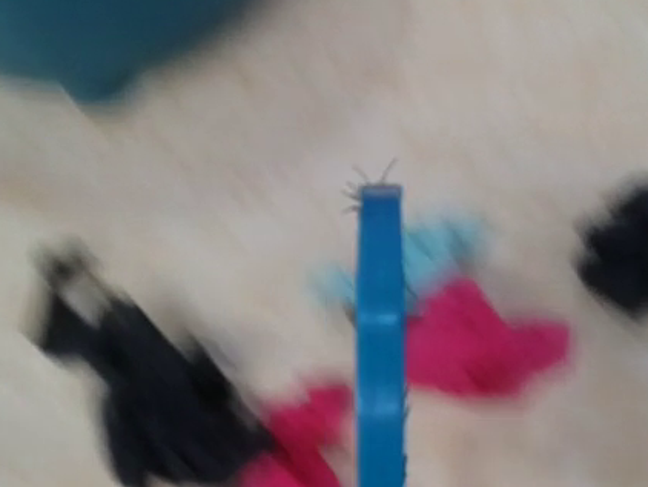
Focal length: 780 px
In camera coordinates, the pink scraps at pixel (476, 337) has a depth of 0.284 metres.
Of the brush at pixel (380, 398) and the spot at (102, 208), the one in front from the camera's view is the brush at pixel (380, 398).
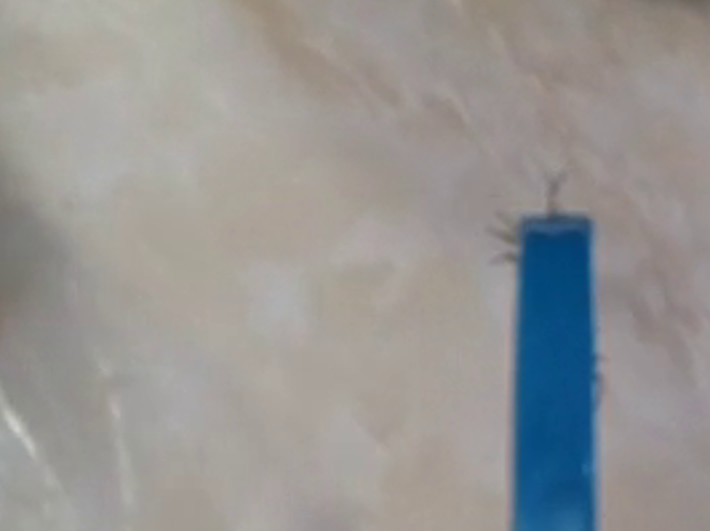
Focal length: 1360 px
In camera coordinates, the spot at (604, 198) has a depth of 0.313 metres.
